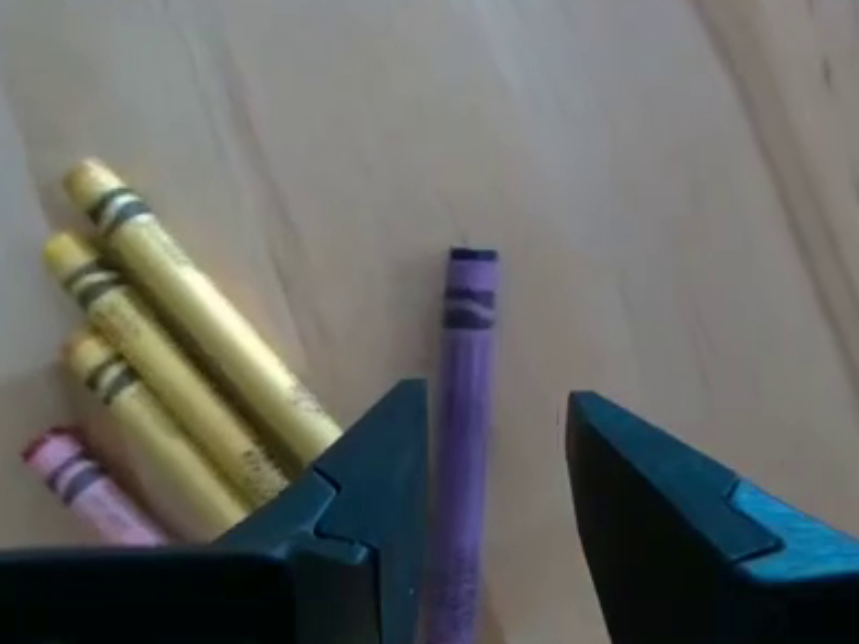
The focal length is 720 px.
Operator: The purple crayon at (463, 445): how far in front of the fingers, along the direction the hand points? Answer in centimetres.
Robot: 0.7
